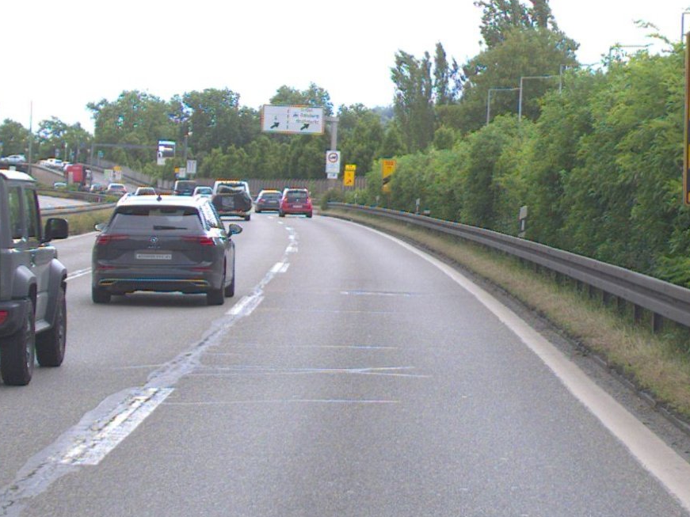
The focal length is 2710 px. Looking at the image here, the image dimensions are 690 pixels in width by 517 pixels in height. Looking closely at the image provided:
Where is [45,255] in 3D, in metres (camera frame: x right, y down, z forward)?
(-2.33, -0.03, 21.23)

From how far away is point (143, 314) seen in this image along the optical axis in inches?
1262

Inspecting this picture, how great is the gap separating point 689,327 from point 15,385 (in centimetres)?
799

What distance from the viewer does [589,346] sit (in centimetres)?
2709

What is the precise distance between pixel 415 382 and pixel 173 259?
41.0 ft

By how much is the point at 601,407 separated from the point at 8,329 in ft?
14.4

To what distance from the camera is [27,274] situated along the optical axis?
800 inches

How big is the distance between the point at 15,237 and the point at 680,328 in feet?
25.7

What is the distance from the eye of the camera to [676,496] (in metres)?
14.2

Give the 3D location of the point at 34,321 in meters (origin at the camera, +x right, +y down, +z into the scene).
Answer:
(-2.31, 0.47, 20.34)

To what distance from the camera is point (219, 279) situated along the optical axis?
34.3m

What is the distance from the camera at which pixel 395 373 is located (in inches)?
905

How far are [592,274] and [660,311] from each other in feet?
32.8

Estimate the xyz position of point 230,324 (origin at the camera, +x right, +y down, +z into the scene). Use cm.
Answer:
(-128, 73, 3039)

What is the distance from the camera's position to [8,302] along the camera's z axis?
65.7ft

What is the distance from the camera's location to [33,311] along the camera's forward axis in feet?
66.5

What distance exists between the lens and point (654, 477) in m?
15.0
